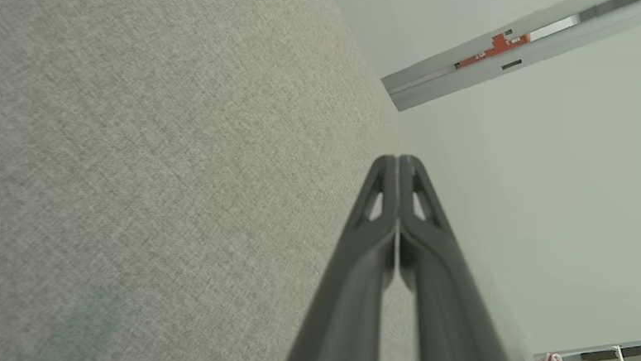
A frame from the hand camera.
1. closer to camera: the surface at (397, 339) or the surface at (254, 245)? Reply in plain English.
Should be the surface at (254, 245).
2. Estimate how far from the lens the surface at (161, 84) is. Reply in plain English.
The depth is 19.4 centimetres.
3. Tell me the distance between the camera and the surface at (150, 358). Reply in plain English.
16.5 centimetres from the camera.
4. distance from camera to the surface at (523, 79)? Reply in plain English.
Looks like 66.7 centimetres.
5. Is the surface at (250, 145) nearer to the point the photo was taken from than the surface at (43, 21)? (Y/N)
N
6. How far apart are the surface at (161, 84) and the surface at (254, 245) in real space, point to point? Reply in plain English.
Around 8.9 centimetres.
